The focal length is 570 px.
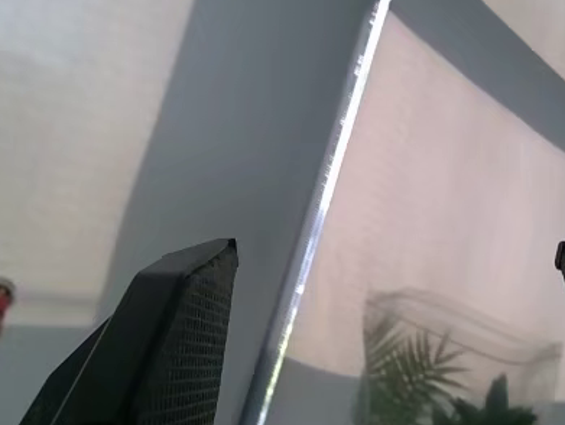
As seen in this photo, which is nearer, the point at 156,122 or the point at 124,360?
the point at 124,360

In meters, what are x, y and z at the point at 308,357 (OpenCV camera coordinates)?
(0.047, 0.257, 1.009)

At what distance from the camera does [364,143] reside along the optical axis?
101.1 centimetres

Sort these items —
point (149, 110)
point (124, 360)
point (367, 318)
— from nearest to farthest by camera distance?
point (124, 360)
point (367, 318)
point (149, 110)

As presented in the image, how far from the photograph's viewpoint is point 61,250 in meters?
0.784

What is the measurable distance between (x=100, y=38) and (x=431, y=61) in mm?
588

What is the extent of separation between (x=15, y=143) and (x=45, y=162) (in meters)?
0.041

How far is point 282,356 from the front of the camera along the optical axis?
0.987 m

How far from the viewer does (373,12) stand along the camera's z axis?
3.255ft

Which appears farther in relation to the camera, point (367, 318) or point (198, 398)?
point (367, 318)

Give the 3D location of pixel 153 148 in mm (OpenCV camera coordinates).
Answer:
(-181, -91, 841)

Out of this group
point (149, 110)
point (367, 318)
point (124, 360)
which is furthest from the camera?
point (149, 110)

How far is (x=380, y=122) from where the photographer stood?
3.351 ft

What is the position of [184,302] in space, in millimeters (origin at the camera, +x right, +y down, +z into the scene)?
(-13, 12, 77)

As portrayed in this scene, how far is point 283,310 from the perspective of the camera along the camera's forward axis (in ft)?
3.205

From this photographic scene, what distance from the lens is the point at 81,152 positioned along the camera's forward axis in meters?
0.787

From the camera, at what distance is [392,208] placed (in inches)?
41.44

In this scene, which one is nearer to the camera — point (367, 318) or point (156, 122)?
point (367, 318)

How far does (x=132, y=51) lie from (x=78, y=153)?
6.23 inches

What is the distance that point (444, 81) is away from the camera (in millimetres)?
1077

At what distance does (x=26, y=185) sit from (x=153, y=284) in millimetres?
738

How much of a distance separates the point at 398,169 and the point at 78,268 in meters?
0.566

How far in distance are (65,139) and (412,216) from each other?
0.615 meters
